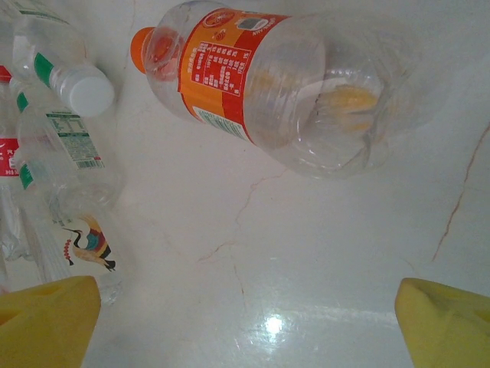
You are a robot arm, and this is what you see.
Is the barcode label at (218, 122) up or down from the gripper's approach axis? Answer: up
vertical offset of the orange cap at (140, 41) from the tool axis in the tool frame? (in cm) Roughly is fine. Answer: up: 7
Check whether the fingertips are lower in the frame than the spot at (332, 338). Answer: no
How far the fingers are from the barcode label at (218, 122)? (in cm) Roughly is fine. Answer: 8
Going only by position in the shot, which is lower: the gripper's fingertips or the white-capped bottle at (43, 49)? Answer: the gripper's fingertips
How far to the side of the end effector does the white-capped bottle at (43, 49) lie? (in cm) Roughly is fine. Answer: left: 17
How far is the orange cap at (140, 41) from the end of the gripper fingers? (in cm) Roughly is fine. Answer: 16
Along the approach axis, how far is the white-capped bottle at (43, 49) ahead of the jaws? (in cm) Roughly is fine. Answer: 21
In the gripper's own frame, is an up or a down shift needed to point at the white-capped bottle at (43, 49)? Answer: up
